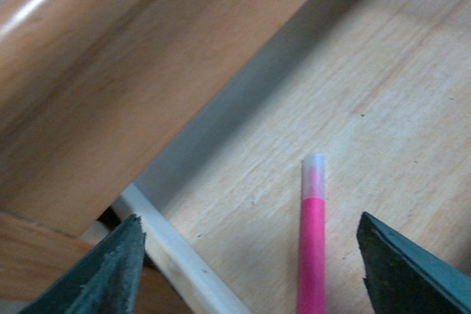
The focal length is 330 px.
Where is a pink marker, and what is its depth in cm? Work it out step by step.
Pixel: (311, 276)
Edges: (298, 254), (325, 254)
Apparent size = 325 - 298 = 27 px
Actual size: about 1.7 cm
Depth = focal length * actual size / apparent size = 330 * 1.7 / 27 = 20.8 cm
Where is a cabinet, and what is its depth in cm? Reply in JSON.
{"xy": [35, 12], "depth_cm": 8.3}
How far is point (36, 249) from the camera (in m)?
0.134
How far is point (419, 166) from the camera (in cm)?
21.8
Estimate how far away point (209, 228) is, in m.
0.249
